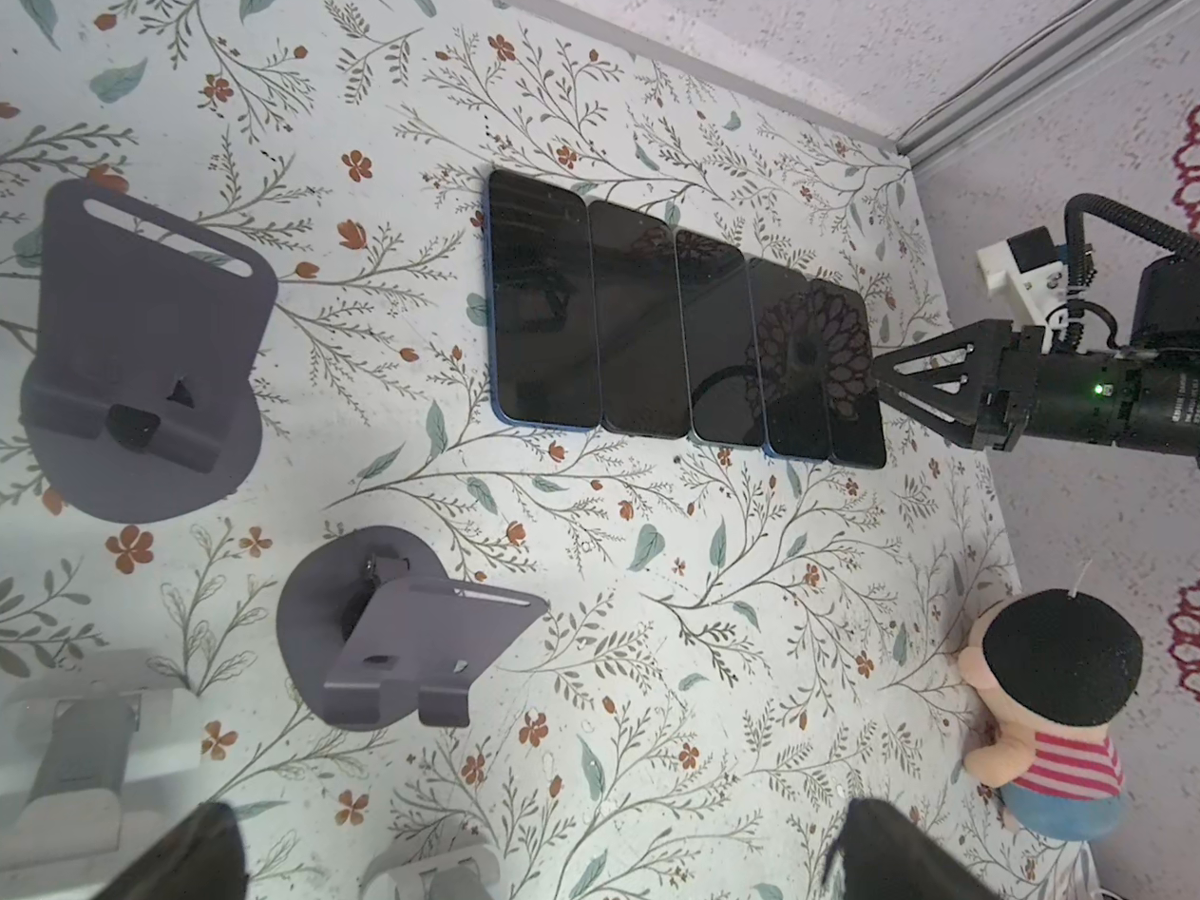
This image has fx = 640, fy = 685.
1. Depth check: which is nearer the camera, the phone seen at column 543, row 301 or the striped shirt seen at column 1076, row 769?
The phone
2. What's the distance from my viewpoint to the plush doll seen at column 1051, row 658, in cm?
47.4 cm
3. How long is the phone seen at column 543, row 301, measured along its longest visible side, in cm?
14.5 cm
